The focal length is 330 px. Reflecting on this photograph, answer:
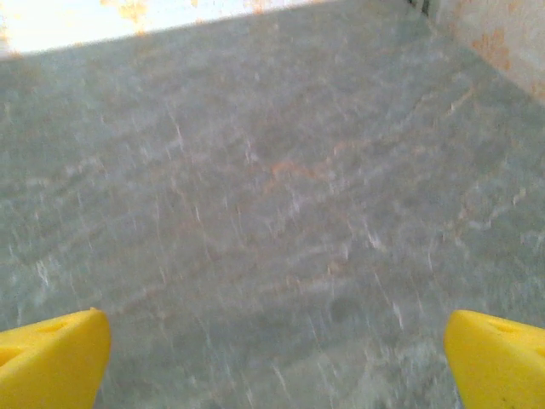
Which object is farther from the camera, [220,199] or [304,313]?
[220,199]

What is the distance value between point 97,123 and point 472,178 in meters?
0.29

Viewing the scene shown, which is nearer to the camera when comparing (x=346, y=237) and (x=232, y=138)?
(x=346, y=237)

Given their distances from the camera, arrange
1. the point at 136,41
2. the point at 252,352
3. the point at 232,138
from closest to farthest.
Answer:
the point at 252,352, the point at 232,138, the point at 136,41

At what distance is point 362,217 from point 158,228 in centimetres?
12.2

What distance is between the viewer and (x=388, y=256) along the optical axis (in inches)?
7.02

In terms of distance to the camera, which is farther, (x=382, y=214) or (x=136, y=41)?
(x=136, y=41)

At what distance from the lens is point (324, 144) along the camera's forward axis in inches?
9.39

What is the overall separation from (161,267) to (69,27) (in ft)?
1.12

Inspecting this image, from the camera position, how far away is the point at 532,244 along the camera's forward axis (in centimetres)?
17.6

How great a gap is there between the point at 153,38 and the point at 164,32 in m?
0.02

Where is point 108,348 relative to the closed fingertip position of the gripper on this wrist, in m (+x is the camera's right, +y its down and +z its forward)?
(-0.048, 0.006, 0.000)

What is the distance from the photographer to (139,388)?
0.480ft

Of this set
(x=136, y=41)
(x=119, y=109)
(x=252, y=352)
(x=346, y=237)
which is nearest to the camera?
(x=252, y=352)

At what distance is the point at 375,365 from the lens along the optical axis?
0.476ft

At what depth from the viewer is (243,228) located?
19.7cm

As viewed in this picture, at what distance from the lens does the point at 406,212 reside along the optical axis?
0.20 metres

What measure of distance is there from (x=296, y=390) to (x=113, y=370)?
84 millimetres

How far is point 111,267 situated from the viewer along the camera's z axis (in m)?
0.19

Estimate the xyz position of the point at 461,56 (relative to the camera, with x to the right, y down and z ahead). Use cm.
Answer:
(16.9, -13.2, 30.0)

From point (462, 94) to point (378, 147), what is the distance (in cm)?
9.7

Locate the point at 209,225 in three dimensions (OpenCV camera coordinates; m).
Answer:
(-0.040, 0.014, 0.201)

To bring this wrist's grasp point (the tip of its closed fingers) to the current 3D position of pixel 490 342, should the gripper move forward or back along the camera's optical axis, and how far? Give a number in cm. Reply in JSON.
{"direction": "back", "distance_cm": 1.8}

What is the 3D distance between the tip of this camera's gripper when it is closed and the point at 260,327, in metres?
0.07

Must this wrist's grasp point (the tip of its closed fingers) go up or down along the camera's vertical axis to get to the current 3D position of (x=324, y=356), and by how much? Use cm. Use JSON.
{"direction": "down", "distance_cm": 3.4}

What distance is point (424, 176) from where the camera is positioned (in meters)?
0.21

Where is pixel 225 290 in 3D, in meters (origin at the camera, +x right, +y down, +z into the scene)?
(-0.026, 0.046, 0.173)
